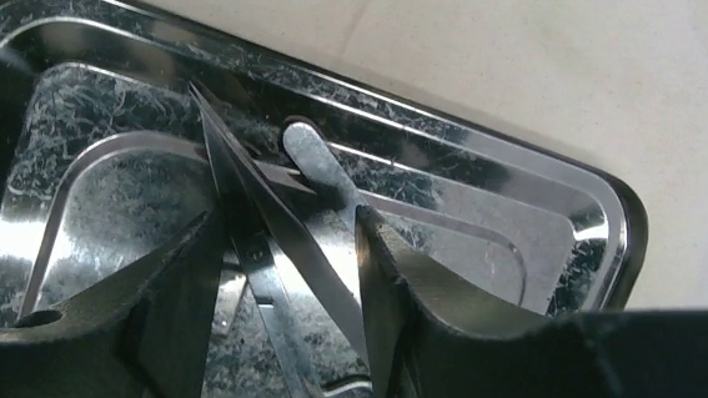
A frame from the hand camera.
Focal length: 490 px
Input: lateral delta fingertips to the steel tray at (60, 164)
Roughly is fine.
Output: 7cm to the left
